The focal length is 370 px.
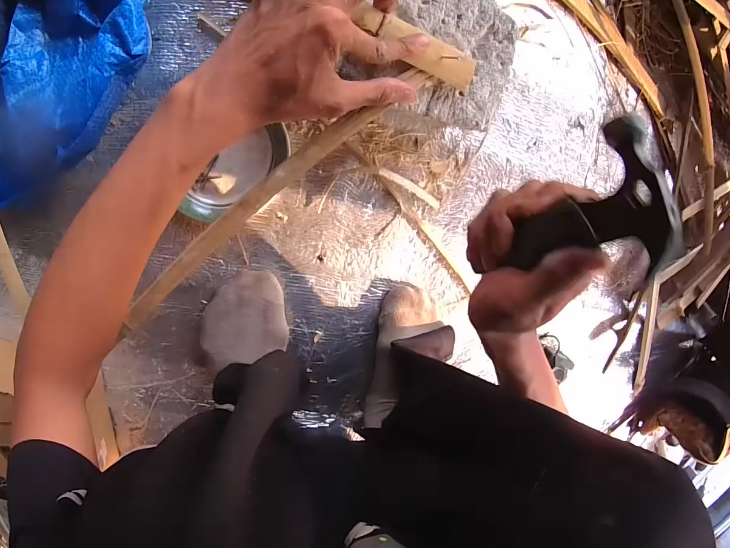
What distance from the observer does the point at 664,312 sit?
54.5 cm

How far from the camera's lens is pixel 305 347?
0.43m

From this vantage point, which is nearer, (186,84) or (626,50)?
(186,84)

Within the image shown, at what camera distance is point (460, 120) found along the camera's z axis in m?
0.28

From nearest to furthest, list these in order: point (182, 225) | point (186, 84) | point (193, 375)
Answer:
1. point (186, 84)
2. point (182, 225)
3. point (193, 375)

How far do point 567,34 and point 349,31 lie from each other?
1.115 ft

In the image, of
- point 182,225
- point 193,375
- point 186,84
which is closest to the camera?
point 186,84

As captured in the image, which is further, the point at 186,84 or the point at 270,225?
the point at 270,225

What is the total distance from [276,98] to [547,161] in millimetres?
335

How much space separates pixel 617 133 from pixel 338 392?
534 millimetres

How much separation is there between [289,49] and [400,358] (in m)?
0.30

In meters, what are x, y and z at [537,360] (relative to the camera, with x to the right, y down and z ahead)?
(0.143, 0.069, 0.277)

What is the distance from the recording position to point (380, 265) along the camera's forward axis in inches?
16.26

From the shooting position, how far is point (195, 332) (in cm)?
40.0

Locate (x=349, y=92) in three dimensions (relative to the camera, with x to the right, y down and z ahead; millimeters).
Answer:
(-8, -119, 223)

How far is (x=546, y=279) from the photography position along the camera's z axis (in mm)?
178

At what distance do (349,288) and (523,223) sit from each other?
24.6 centimetres

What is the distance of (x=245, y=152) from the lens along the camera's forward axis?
13.12 inches

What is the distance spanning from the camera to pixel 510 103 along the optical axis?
362 millimetres

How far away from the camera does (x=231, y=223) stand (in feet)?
0.89

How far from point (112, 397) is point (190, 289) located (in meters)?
0.23

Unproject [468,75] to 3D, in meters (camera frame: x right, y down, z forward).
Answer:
(0.083, -0.155, 0.254)

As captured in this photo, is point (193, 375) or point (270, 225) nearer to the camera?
point (270, 225)
